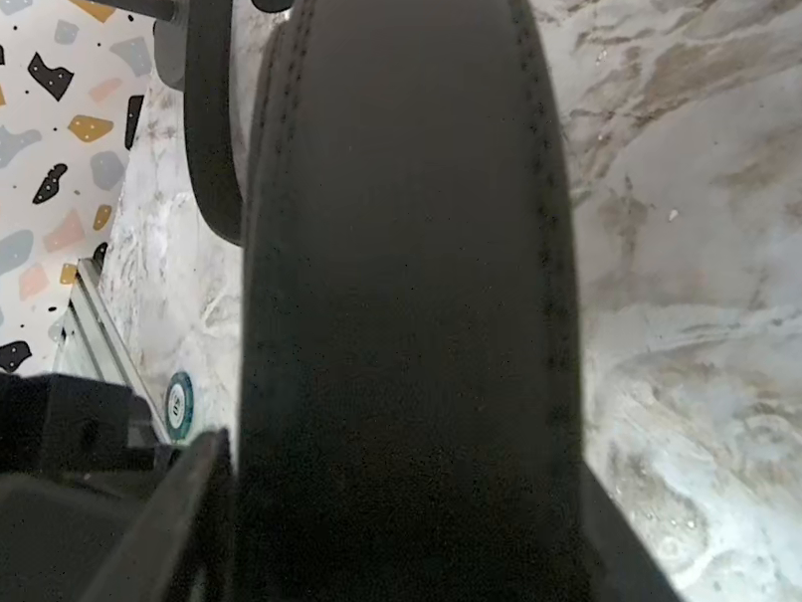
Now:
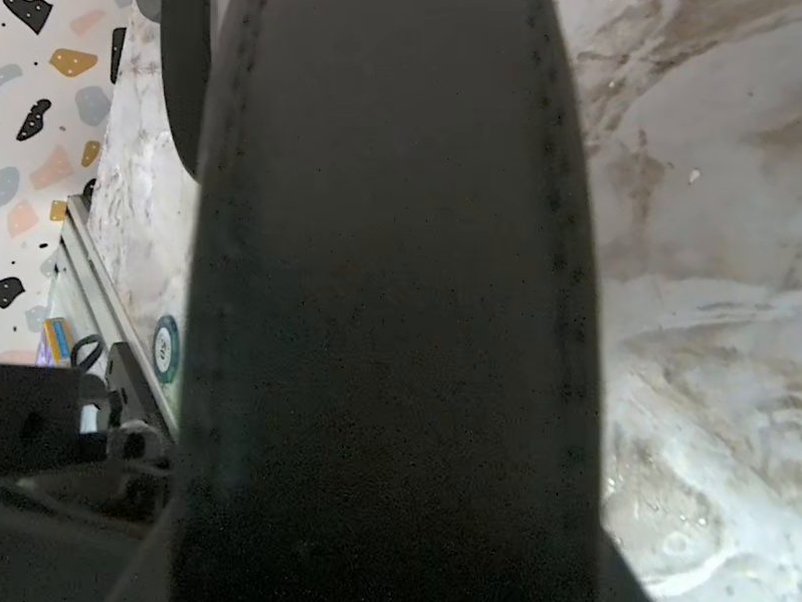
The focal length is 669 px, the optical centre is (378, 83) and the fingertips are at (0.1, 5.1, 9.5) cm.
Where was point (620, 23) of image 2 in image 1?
[606, 84]
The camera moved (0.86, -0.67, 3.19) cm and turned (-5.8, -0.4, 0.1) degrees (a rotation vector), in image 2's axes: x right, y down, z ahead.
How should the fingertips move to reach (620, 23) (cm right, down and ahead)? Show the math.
Match in image 1: (606, 84)
Lens distortion: small
With the camera's turn undone = (606, 84) rotated by (5.8, 0.4, -0.1) degrees = (612, 16)
Parallax in x = 612 − 620 = -8 px, too small to triangulate
Estimated depth ≈ 21.1 cm
Right of the camera = (x − centre x) × depth ÷ focal length = (620 − 378) × 21.1 ÷ 669 = 7.6 cm
Down from the camera = (y − centre y) × depth ÷ focal length = (23 − 83) × 21.1 ÷ 669 = -1.9 cm
From the fingertips = (right, down, depth) − fingertips = (7.6, -1.9, 21.1) − (0.1, 5.1, 9.5) = (7.5, -7.0, 11.6) cm
Would the fingertips close on that exact spot? no
